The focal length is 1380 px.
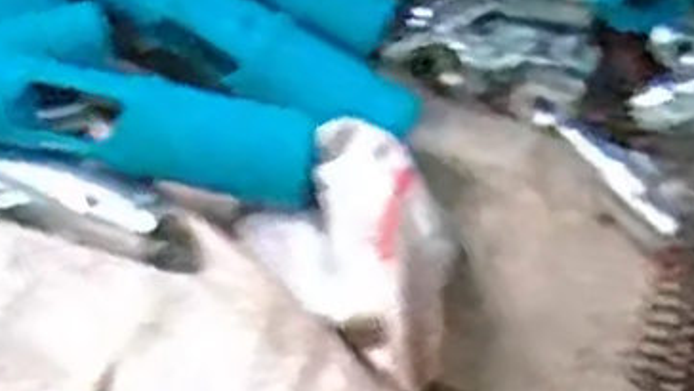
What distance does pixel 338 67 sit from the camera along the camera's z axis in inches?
18.63

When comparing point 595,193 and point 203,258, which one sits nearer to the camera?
point 203,258

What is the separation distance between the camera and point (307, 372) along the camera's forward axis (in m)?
0.375

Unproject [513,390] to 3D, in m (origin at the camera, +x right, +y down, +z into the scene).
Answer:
(0.051, 0.060, 0.428)

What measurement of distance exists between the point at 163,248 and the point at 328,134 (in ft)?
0.217

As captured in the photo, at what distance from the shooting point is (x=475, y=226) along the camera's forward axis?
474 millimetres

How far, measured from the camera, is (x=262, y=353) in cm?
37.6

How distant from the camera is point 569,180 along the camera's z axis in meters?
0.481

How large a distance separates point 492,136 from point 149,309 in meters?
0.162

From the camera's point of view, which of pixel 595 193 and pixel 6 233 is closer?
pixel 6 233

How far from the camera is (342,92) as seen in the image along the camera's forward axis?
47.0 centimetres

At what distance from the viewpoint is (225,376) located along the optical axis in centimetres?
37.0

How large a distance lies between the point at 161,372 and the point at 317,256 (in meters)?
0.074

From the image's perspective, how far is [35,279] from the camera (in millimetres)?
389

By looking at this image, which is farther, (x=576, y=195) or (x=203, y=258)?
(x=576, y=195)

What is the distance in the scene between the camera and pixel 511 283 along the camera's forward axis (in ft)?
1.504

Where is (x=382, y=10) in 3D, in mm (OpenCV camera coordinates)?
(12, -64, 489)

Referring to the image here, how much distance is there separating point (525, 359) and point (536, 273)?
0.117 feet

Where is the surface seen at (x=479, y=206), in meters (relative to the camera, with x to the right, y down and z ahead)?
(0.045, 0.004, 0.479)

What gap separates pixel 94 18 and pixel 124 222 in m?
0.089
